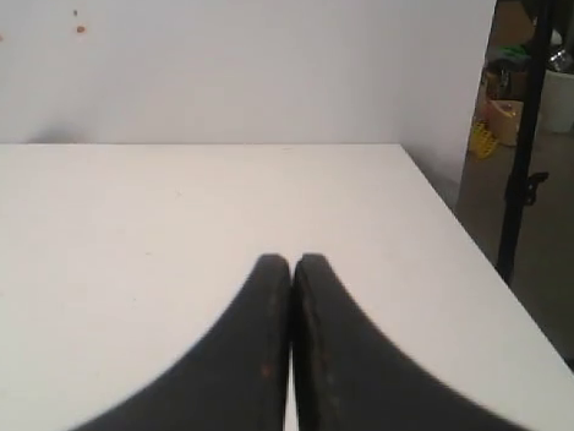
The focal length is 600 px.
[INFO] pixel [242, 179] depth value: 66.6 cm
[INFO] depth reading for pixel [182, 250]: 53.4 cm
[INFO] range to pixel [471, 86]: 74.2 cm
